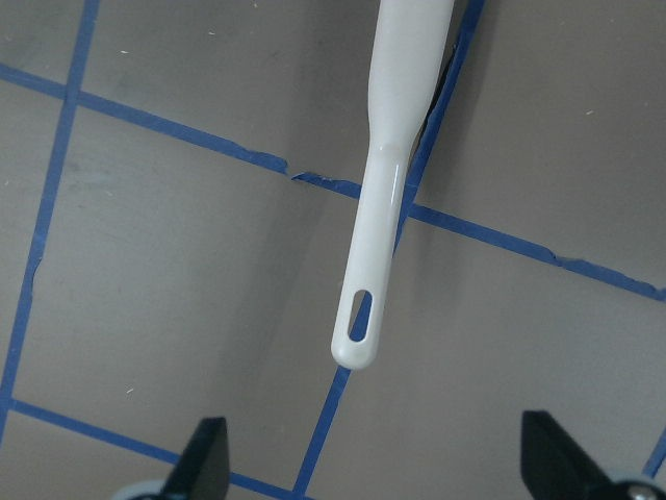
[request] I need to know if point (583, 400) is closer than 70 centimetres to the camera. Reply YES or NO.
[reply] YES
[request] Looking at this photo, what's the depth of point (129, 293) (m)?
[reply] 0.348 metres
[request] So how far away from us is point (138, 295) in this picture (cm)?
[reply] 34.8 centimetres
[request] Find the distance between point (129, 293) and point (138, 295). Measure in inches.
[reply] 0.3 inches
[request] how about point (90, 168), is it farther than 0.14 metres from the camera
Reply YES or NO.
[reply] YES
